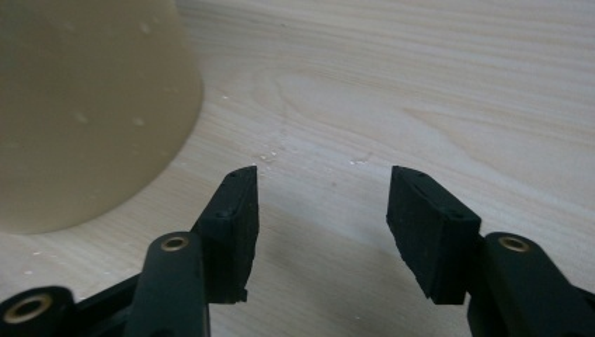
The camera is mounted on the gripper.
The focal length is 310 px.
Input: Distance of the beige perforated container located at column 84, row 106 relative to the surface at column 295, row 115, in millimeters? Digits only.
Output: 86
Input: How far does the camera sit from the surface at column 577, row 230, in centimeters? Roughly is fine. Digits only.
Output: 11
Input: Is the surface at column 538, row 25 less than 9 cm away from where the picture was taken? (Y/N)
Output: N
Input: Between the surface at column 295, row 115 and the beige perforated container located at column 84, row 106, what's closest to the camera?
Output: beige perforated container located at column 84, row 106
